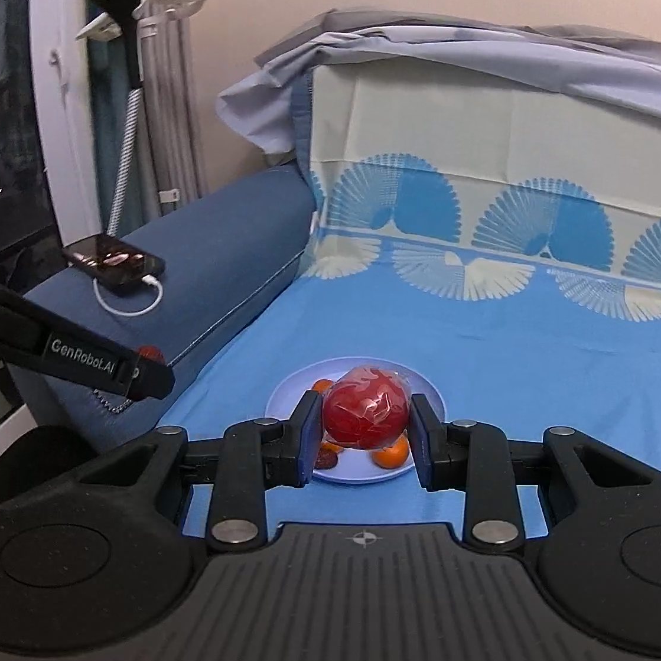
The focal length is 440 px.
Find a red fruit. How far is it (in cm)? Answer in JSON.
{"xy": [368, 406], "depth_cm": 12.8}
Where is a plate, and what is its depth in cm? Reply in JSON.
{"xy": [355, 467], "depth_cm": 42.3}
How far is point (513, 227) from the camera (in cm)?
79.0
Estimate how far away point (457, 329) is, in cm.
65.0
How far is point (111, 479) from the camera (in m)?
0.07
